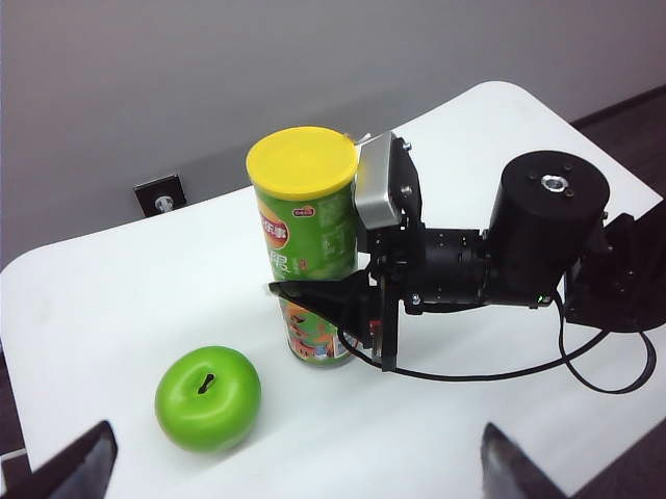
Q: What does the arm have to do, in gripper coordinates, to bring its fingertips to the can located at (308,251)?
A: 15 mm left / 73 mm down / 211 mm forward.
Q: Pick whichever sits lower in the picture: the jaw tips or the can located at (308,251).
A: The jaw tips.
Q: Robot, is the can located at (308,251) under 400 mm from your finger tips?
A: Yes.
